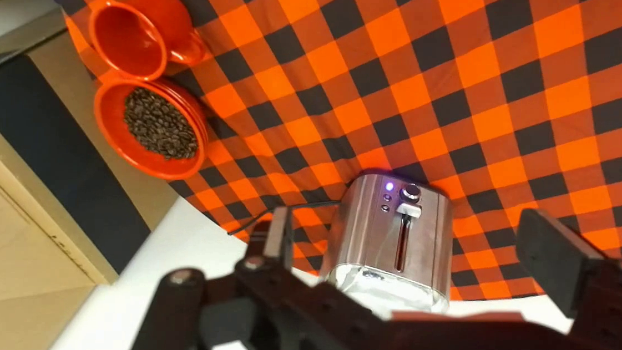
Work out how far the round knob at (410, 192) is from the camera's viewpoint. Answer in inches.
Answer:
20.5 in or so.
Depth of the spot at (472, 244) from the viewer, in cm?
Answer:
Its depth is about 61.6 cm.
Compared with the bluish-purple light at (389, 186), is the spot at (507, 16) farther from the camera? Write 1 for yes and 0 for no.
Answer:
0
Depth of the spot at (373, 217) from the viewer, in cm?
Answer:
Roughly 50.3 cm.
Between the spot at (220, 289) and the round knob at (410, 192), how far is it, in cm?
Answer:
Best guess: 43.6 cm.
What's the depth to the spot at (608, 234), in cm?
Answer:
I'd estimate 53.6 cm.
